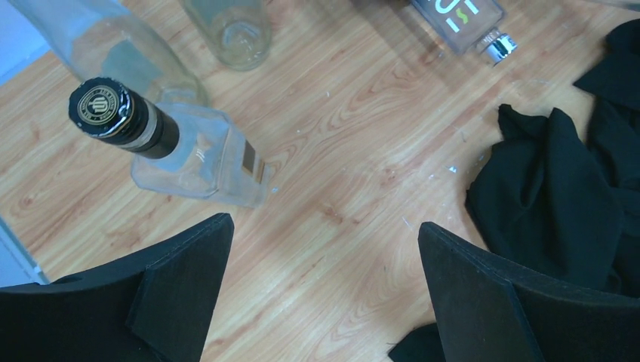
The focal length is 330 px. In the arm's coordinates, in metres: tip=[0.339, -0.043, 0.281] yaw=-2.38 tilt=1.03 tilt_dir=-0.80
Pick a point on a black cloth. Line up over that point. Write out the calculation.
Black cloth: at (554, 192)
Spot straight below the gripper: (331, 232)
Error right in the picture ≈ 0.257 m
Error up in the picture ≈ 0.048 m
Picture right, in the arm's axes = (cos(yaw), sin(yaw)) = (cos(-2.38), sin(-2.38)) = (-0.724, -0.690)
Picture up, in the arm's axes = (-sin(yaw), cos(yaw)) = (0.690, -0.724)
Move = error right × picture right + error up × picture up = 0.257 × (-0.724, -0.690) + 0.048 × (0.690, -0.724) = (-0.153, -0.212) m
Target = tip + move = (0.339, -0.043) + (-0.153, -0.212) = (0.186, -0.255) m
Distance to move = √((-0.153)² + (-0.212)²) = 0.261 m
Lined up before the move (within 0.02 m)? 0.261 ≥ 0.02, so no
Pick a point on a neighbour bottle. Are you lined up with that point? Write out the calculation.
Neighbour bottle: at (465, 20)
Spot straight below the gripper: (331, 232)
Error right in the picture ≈ 0.145 m
Error up in the picture ≈ 0.231 m
Picture right, in the arm's axes = (cos(yaw), sin(yaw)) = (cos(-2.38), sin(-2.38)) = (-0.724, -0.690)
Picture up, in the arm's axes = (-sin(yaw), cos(yaw)) = (0.690, -0.724)
Move = error right × picture right + error up × picture up = 0.145 × (-0.724, -0.690) + 0.231 × (0.690, -0.724) = (0.054, -0.267) m
Target = tip + move = (0.339, -0.043) + (0.054, -0.267) = (0.393, -0.310) m
Distance to move = √(0.054² + (-0.267)²) = 0.272 m
Lined up (within 0.02 m)? 0.272 ≥ 0.02, so no
